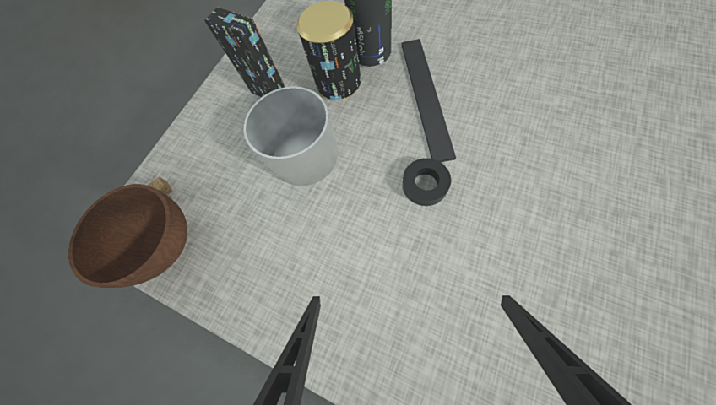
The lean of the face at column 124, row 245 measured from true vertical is 41°.
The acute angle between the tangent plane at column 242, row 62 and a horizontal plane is 90°.
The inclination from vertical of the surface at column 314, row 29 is 90°.
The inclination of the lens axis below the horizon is 68°.
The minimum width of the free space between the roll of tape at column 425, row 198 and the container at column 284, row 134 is 9.8 centimeters.
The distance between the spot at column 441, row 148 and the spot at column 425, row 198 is 8.7 centimeters.
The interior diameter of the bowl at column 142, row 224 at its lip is 11.4 centimeters.
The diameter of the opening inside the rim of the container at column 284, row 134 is 10.0 centimeters.
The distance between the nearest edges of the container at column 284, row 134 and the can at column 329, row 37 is 5.2 centimeters.
